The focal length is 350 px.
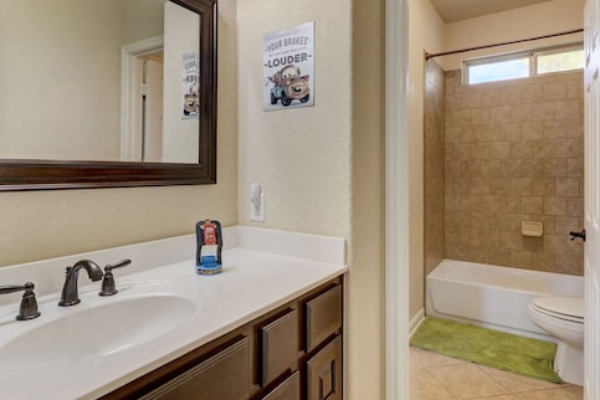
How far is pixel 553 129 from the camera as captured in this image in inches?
118

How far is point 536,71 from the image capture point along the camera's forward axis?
3045mm

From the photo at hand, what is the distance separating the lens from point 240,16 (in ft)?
5.18

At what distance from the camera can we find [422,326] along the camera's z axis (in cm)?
280

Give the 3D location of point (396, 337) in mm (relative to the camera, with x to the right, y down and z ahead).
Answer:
(412, 581, 1529)

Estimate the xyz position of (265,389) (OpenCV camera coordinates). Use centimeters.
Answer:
(-9, 50, 95)

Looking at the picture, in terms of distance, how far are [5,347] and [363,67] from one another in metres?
1.34

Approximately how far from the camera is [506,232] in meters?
3.23

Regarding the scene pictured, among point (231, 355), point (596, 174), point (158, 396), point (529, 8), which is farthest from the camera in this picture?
point (529, 8)

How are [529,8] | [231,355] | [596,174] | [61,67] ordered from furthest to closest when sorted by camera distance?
1. [529,8]
2. [596,174]
3. [61,67]
4. [231,355]

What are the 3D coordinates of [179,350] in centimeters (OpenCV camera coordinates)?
(-24, 29, 70)

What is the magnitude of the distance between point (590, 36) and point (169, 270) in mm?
1962

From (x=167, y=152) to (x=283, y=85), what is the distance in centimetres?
55

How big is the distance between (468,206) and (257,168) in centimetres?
257

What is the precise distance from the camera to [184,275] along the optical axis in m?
1.21

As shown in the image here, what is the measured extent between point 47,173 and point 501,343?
9.15ft

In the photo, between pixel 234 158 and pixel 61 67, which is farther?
pixel 234 158

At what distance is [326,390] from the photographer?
48.1 inches

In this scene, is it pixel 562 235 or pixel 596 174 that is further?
pixel 562 235

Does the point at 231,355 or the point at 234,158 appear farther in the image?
the point at 234,158

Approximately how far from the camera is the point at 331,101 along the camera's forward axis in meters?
1.33

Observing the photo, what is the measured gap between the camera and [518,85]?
122 inches

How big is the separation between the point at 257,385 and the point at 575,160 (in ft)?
10.6
